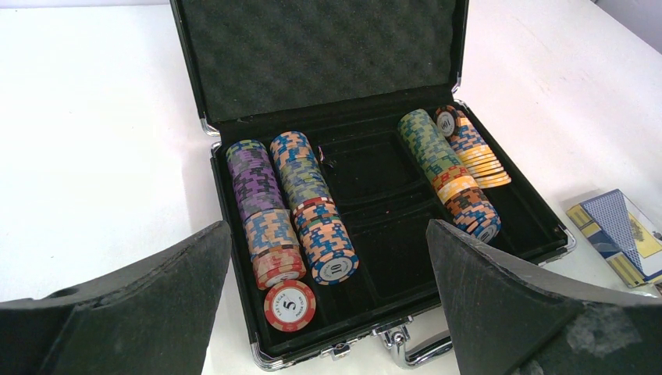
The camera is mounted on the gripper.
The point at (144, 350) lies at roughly 3.2 inches from the camera.
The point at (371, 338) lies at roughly 10.9 inches from the camera.
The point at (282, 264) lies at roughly 10.0 inches from the camera.
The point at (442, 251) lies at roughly 5.2 inches from the camera.
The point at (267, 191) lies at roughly 11.4 inches from the camera.
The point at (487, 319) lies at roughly 3.7 inches from the camera.
